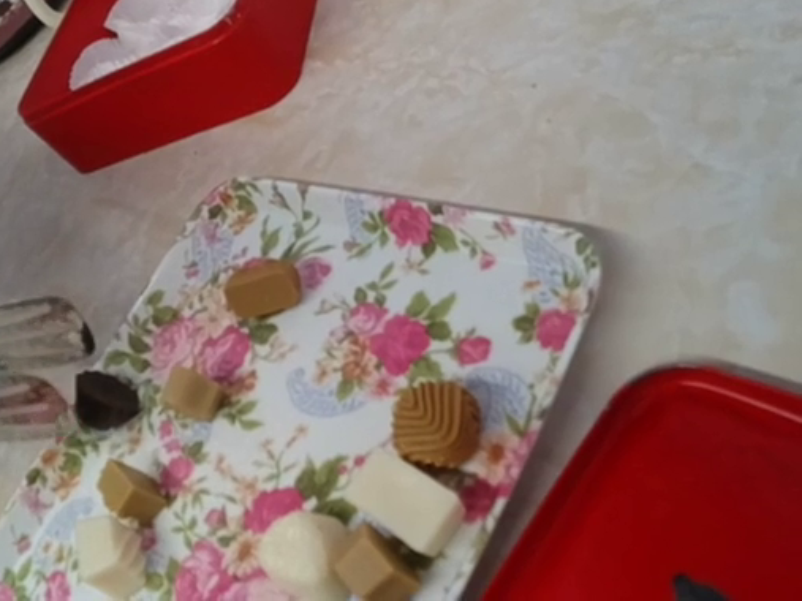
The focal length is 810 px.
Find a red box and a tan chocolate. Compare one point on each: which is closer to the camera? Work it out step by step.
Red box: pixel (223, 75), depth ~ 43.6 cm
Tan chocolate: pixel (266, 288), depth ~ 33.7 cm
Compare the depths: 33.7 < 43.6
Closer to the camera: tan chocolate
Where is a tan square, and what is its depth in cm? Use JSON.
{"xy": [132, 497], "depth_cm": 30.2}
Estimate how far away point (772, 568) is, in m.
0.186
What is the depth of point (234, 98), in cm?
45.1
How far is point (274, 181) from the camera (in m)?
0.377
